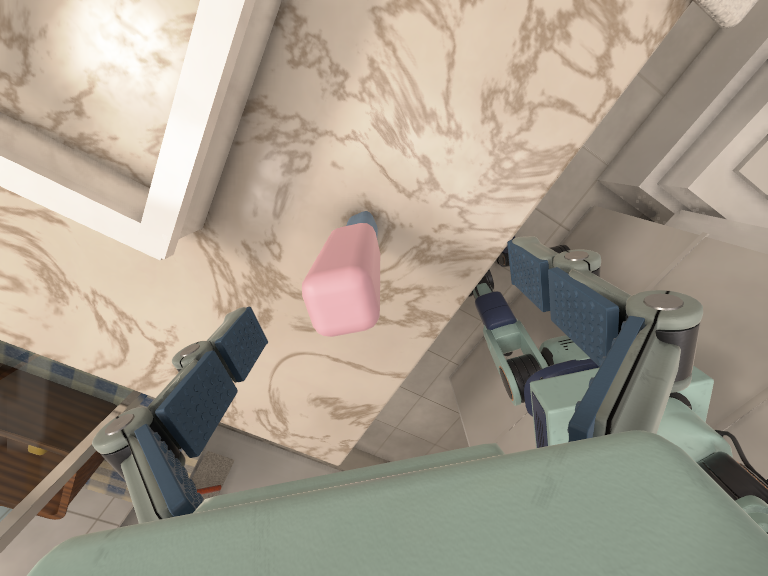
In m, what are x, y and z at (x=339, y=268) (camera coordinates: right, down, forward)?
(-0.039, -0.017, 0.278)

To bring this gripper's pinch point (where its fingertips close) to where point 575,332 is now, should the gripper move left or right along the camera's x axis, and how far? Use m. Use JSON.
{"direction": "right", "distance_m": 0.070}

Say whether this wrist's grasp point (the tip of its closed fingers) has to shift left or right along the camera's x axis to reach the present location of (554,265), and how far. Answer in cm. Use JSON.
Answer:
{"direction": "right", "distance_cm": 7.0}

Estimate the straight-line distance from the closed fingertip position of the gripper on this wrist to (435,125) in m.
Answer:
0.483

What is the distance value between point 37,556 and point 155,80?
150.3cm

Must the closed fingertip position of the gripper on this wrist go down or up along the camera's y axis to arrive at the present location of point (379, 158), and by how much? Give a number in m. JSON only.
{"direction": "up", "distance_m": 0.237}

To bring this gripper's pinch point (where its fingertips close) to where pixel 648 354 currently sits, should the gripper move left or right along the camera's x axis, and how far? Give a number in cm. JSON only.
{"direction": "right", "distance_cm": 6.8}

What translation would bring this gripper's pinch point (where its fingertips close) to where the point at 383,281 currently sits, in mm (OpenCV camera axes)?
(1, -17, 499)

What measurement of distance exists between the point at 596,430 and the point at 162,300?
2.659 ft

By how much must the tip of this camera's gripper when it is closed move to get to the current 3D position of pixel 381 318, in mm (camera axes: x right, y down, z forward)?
(-3, 65, 536)

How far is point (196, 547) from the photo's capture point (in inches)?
1.66

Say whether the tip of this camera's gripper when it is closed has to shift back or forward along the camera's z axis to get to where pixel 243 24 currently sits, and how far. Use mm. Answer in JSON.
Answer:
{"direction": "forward", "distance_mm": 220}

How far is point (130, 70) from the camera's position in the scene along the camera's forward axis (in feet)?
1.683

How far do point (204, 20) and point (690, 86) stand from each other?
1.629 m

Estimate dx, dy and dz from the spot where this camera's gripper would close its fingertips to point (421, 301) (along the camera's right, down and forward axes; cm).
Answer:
(8.4, 2.6, 51.9)

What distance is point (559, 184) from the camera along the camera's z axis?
1407 millimetres

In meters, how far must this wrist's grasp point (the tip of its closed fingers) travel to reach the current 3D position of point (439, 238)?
0.486

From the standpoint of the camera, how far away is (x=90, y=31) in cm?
49.2

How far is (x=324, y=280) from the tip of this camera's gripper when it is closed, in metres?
0.114

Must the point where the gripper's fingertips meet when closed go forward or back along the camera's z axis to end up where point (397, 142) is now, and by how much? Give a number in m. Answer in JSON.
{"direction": "forward", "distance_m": 0.389}
